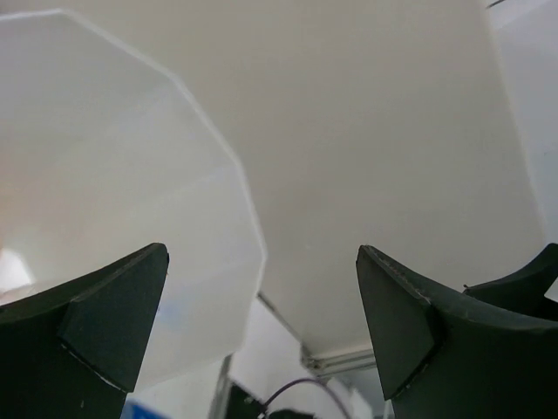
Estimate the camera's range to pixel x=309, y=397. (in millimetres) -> It's roughly 780 mm from the lens.
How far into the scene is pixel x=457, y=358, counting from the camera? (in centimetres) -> Somewhere near 6.8 cm.
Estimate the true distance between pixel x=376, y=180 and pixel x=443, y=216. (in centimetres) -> 13.8 cm
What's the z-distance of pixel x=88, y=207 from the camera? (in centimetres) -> I'd say 35.6 cm.
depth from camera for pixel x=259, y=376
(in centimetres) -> I'd say 65.7 cm.
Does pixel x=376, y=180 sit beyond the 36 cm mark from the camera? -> Yes
